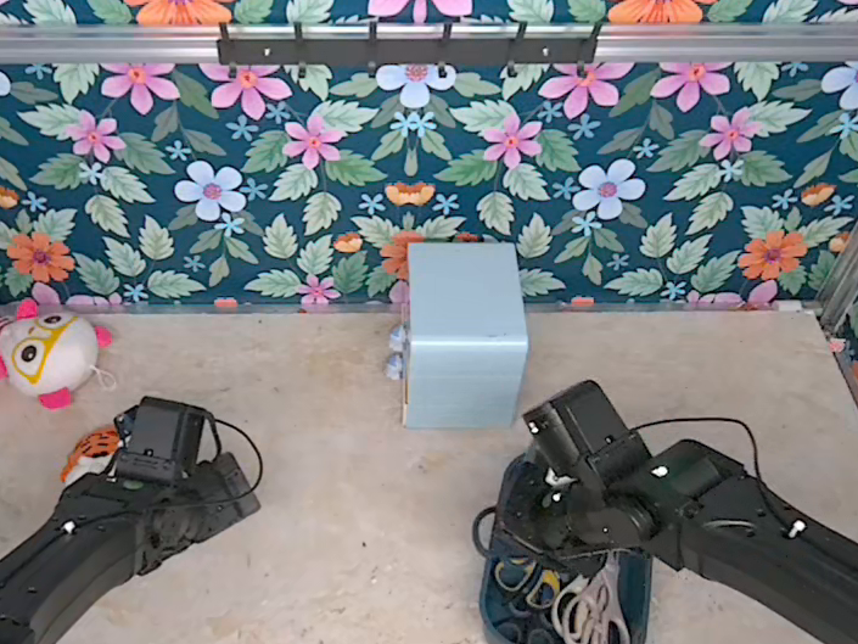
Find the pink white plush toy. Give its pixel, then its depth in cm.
(49, 356), 108.9 cm
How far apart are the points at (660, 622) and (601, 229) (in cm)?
51.2
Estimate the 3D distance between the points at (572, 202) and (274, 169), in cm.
38.1
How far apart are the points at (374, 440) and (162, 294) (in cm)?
38.4
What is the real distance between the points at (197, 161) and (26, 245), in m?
0.28
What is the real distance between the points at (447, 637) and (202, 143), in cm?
63.8
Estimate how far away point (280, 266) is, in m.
1.21
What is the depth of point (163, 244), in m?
1.19
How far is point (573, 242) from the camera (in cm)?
119.3
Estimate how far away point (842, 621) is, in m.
0.51
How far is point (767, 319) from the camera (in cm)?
123.6
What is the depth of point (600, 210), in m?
1.15
